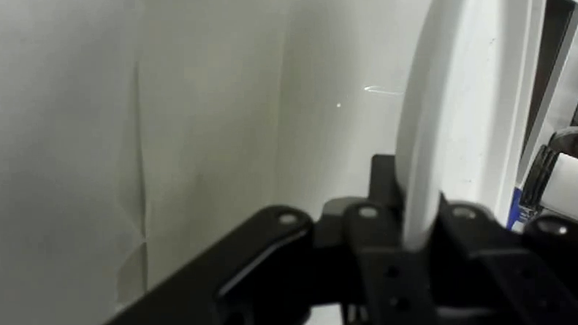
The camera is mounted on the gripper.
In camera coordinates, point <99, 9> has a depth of 14.8 centimetres.
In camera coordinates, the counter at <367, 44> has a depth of 30.8 centimetres.
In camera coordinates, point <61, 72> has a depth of 14.5 centimetres.
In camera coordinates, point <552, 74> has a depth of 99.8 centimetres.
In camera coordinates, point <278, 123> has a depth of 25.8 centimetres.
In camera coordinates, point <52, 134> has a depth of 14.9 centimetres.
